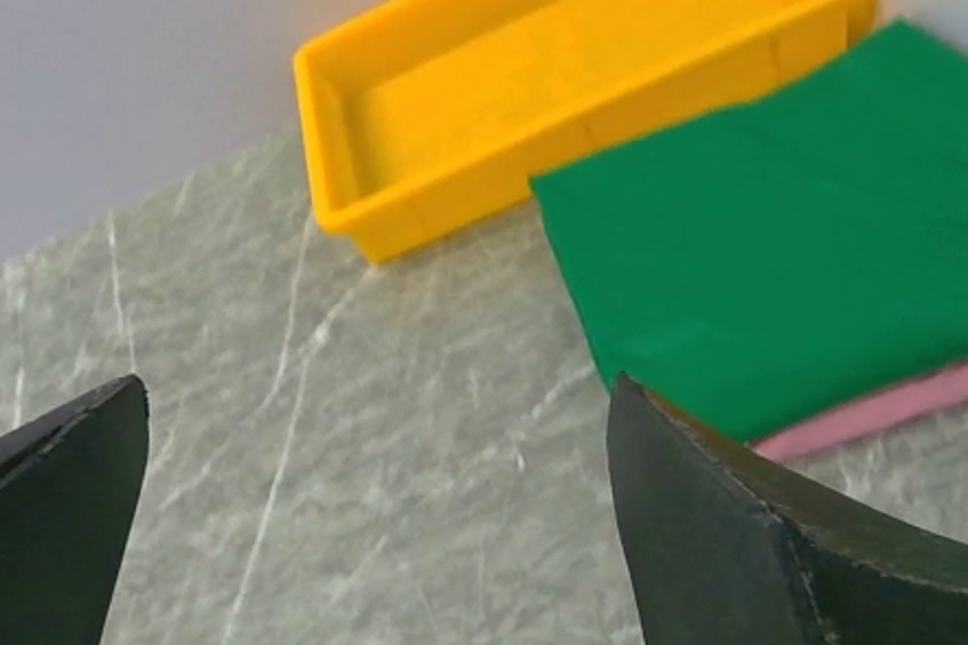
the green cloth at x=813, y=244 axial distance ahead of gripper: 21.4 centimetres
